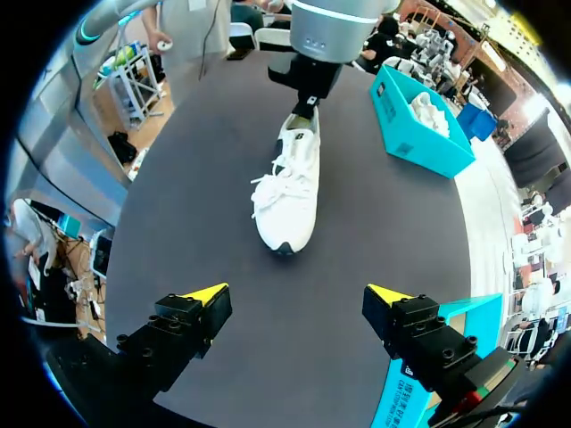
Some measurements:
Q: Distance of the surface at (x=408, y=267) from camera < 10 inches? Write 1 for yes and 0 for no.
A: 0
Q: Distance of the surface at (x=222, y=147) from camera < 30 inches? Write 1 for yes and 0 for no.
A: 1
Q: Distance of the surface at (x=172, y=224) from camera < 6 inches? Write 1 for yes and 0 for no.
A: 0
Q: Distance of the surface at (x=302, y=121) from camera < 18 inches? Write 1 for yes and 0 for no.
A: 1
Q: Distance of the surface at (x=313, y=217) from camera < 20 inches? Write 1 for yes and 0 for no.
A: 1
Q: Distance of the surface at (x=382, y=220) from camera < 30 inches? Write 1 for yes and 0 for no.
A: 1
